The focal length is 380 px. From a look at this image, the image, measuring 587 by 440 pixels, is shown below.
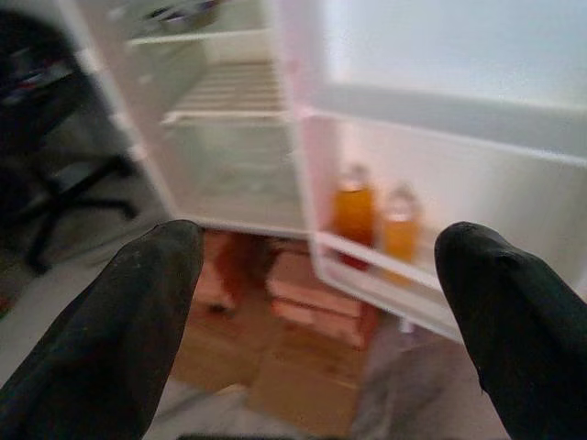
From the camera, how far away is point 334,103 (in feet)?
1.45

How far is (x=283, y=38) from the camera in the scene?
392mm

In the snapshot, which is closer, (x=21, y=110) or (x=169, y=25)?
(x=169, y=25)

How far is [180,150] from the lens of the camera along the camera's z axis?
886 millimetres

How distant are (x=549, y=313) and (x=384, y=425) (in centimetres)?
82.0

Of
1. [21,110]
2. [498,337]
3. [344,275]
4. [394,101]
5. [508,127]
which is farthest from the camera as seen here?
[21,110]

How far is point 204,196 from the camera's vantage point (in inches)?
37.40

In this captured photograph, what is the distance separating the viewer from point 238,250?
95.7cm

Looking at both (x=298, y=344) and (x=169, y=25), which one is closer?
(x=169, y=25)

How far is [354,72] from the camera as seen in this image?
450 mm

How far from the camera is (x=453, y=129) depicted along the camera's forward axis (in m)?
0.36

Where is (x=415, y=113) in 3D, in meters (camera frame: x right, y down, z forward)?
(0.126, -0.115, 0.393)

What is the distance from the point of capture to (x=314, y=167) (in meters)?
0.52

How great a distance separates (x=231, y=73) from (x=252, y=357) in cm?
67.9

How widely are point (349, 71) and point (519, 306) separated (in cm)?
43.5

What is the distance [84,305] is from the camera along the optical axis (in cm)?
6.2

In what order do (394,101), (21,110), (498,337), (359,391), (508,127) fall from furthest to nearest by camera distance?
(21,110) > (359,391) > (394,101) > (508,127) > (498,337)

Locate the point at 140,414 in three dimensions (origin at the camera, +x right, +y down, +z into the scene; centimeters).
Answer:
(-2.8, 3.5, 6.7)

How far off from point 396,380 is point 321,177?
1.754 feet

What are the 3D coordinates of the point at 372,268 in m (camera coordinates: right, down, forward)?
(0.121, 0.074, 0.589)

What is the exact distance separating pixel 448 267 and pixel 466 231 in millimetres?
10

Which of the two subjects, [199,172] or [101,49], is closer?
[101,49]

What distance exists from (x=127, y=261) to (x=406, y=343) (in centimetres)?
89.4
